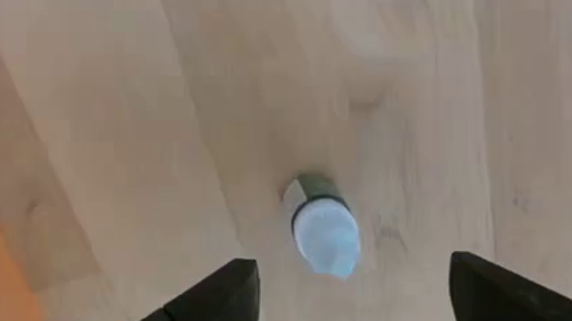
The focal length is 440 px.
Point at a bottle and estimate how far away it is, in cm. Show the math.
Location: (325, 227)
Opposite edges: (295, 240), (350, 212)
Apparent span = √((350 − 295)² + (240 − 212)²) = 62 px
Physical span ≈ 1.7 cm
Distance from the camera = focal length × physical span / apparent span = 440 × 1.7 / 62 = 12.1 cm
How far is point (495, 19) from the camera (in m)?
0.140
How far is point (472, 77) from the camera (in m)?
0.145
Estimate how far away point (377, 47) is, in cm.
13.7
